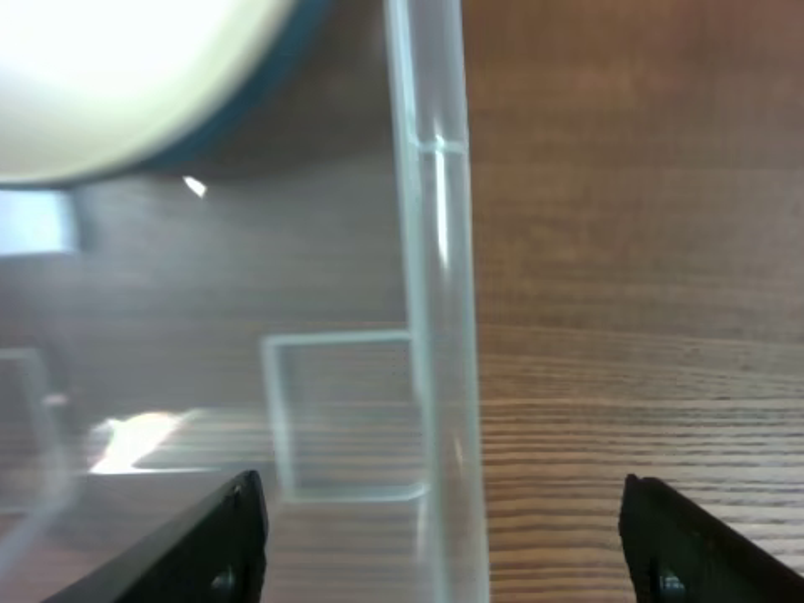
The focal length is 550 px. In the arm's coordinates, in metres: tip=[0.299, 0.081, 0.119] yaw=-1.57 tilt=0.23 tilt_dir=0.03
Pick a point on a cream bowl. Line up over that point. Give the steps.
Cream bowl: at (77, 67)
Going straight down, the gripper lands at: (461, 322)
Error right in the image ≈ -0.134 m
Error up in the image ≈ 0.095 m
Image right, in the arm's axes = (cos(yaw), sin(yaw)) = (cos(-1.57), sin(-1.57)) = (0.001, -1.000)
Image up, in the arm's axes = (-sin(yaw), cos(yaw)) = (1.000, 0.001)
Move = error right × image right + error up × image up = -0.134 × (0.001, -1.000) + 0.095 × (1.000, 0.001) = (0.095, 0.134) m
New position = tip + move = (0.299, 0.081) + (0.095, 0.134) = (0.394, 0.215) m
Length of the move = √(0.095² + 0.134²) = 0.164 m
Lined up to begin with (within 0.02 m)? 0.164 ≥ 0.02, so no
